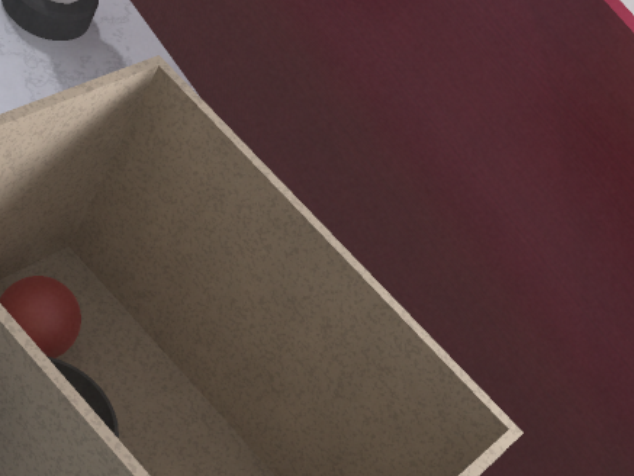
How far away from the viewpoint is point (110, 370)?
105.5cm

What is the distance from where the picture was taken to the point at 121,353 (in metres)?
1.071

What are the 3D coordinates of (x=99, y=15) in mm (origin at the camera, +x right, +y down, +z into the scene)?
(-219, -224, 1333)

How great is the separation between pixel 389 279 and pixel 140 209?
0.382 m

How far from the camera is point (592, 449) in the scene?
1.214m

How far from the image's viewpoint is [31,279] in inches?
39.46

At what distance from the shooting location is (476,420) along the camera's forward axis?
0.910 metres

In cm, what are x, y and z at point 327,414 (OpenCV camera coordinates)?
(0.8, 13.3, 99.9)

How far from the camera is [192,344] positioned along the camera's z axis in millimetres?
1066

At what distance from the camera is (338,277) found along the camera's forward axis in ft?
3.088

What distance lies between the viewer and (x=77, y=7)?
4.165 ft

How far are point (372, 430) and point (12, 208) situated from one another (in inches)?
12.28

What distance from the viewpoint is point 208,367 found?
1.064 metres

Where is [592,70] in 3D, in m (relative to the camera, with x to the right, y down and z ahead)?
(0.233, -0.142, 1.127)
